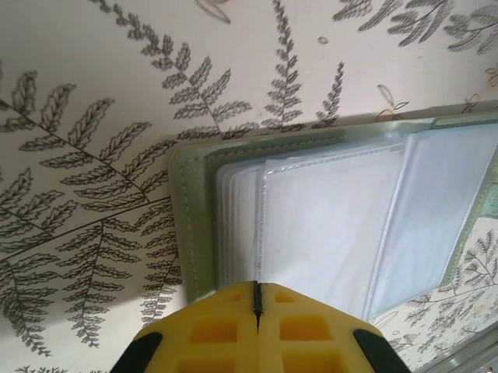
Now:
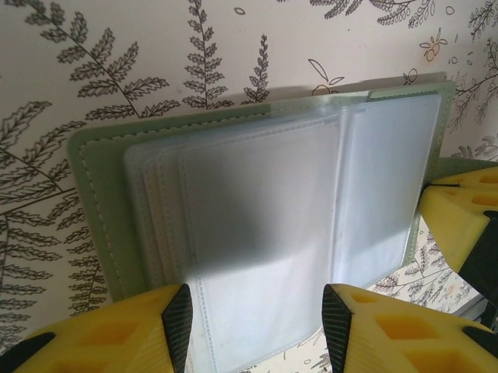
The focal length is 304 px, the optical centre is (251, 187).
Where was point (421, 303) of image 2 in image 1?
[449, 319]
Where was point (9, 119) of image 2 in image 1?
[116, 137]
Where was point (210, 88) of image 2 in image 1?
[287, 111]
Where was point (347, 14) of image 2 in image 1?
[420, 42]
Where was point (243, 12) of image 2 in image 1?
[326, 41]
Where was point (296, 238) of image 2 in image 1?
[346, 255]
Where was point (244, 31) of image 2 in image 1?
[324, 59]
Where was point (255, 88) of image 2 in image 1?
[327, 112]
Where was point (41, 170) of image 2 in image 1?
[135, 183]
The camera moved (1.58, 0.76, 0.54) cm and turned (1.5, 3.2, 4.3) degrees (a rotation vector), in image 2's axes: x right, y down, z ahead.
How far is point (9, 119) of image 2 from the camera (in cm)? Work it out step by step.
In image 1: (116, 137)
Lens distortion: small
Corrected for the turn = (116, 137) rotated by (-1.5, -3.2, -4.3) degrees = (92, 155)
Shift in x = 92 − 9 = 83 px
Pixels from centre = 92 − 251 = -159 px
Depth = (focal length × move right − pixels from centre × move ahead) / shift = (304 × 1.58 − (-159) × 0.54) / 83 = (480.32 − (-85.86)) / 83 = 566.18 / 83 = 6.8 cm
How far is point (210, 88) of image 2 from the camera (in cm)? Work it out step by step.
In image 1: (287, 111)
Lens distortion: small
Corrected for the turn = (287, 111) rotated by (-1.5, -3.2, -4.3) degrees = (264, 118)
Shift in x = 264 − 210 = 54 px
Pixels from centre = 264 − 251 = 13 px
Depth = (focal length × move right − pixels from centre × move ahead) / shift = (304 × 1.58 − 13 × 0.54) / 54 = (480.32 − 7.02) / 54 = 473.3 / 54 = 8.8 cm
